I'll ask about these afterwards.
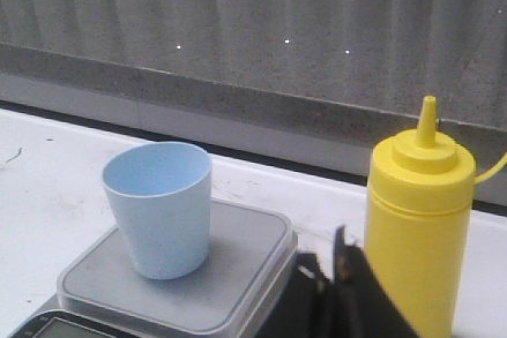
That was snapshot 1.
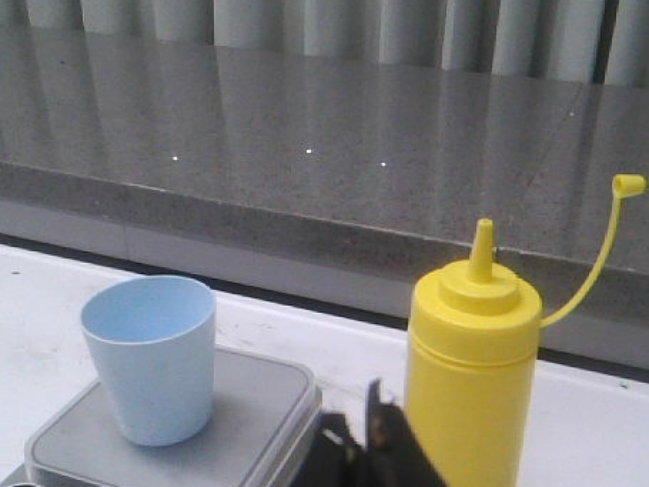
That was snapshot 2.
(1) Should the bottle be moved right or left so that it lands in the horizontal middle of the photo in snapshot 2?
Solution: Left
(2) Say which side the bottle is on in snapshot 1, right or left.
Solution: Right
